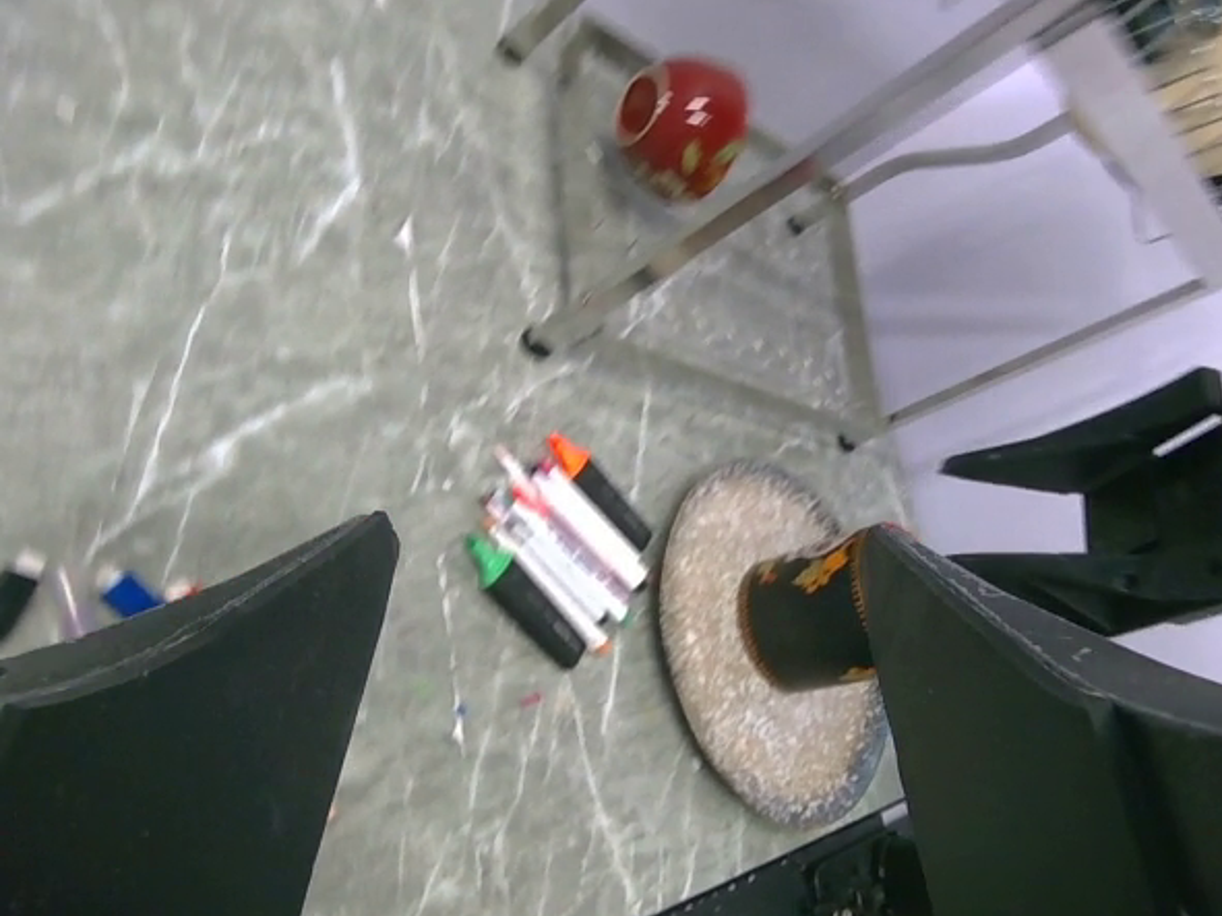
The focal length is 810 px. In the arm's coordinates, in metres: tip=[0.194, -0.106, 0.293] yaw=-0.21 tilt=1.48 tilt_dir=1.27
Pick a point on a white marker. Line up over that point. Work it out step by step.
White marker: at (575, 511)
Going straight down, the gripper lands at: (148, 748)
Offset right in the picture ≈ 0.189 m
Offset up in the picture ≈ 0.168 m
Picture right, in the arm's axes = (cos(yaw), sin(yaw)) = (cos(-0.21), sin(-0.21)) = (0.978, -0.208)
Picture up, in the arm's axes = (-sin(yaw), cos(yaw)) = (0.208, 0.978)
Move = offset right · picture right + offset up · picture up = 0.189 · (0.978, -0.208) + 0.168 · (0.208, 0.978) = (0.220, 0.125) m
New position = tip + move = (0.194, -0.106) + (0.220, 0.125) = (0.414, 0.019) m
Distance to move = √(0.220² + 0.125²) = 0.253 m
Lined up to begin with (within 0.02 m)? 0.253 ≥ 0.02, so no
